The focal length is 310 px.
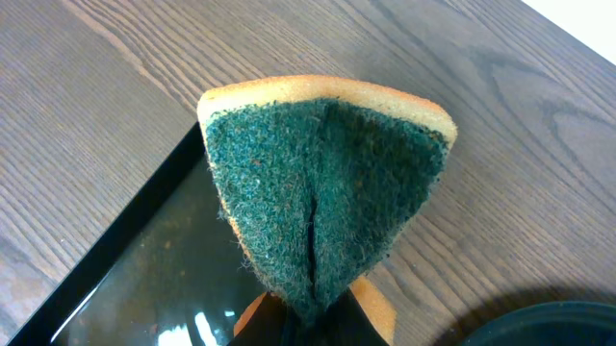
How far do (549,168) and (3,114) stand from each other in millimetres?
545

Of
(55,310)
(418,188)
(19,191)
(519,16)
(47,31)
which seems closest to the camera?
(418,188)

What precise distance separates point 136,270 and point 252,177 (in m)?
0.27

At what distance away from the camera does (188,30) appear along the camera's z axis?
1.088ft

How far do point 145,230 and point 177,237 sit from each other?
0.03 metres

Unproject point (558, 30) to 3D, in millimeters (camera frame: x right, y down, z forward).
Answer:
(285, -165, 355)

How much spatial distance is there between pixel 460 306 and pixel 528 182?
0.14 m

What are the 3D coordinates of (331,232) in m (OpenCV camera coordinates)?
(0.005, 0.013, 0.067)

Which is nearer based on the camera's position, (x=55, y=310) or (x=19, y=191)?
(x=55, y=310)

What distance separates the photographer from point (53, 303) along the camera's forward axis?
0.24 metres

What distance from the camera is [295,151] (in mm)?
64

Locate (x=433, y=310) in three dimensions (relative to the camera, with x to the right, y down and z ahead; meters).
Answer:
(0.112, 0.125, 0.281)

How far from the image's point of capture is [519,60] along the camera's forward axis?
344 millimetres

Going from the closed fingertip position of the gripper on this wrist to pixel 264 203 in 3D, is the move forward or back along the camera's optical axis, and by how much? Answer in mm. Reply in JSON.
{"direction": "back", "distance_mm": 30}

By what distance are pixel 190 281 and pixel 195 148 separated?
118 mm

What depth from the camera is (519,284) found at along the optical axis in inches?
11.43

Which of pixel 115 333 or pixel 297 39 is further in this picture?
pixel 297 39

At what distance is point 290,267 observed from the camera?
2.67 inches

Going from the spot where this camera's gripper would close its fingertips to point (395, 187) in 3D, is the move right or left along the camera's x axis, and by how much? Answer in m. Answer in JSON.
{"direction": "right", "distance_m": 0.018}

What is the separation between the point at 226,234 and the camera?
0.28 meters

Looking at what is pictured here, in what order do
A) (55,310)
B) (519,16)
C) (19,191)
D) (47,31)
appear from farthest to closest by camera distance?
1. (519,16)
2. (47,31)
3. (19,191)
4. (55,310)

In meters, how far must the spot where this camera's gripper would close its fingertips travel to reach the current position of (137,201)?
0.21

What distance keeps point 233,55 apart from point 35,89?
19.8cm

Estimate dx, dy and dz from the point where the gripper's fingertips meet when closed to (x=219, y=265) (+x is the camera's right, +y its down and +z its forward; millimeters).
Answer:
(-79, 48, 182)

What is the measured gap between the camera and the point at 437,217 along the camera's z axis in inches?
11.83

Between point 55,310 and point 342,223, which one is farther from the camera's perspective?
point 55,310

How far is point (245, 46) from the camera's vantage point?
0.33 m
